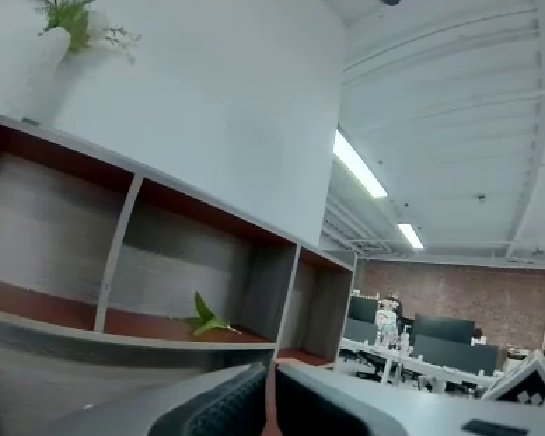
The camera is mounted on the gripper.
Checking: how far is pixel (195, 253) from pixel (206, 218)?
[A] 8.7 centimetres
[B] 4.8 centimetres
A
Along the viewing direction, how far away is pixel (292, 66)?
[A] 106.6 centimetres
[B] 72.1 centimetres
B
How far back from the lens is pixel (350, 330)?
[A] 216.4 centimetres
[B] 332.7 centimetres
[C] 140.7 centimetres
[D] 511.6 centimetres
A
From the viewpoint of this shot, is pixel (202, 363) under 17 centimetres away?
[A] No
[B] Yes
A
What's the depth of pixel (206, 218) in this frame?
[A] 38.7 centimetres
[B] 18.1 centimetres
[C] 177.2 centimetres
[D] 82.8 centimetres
A
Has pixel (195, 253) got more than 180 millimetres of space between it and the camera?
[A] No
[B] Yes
B
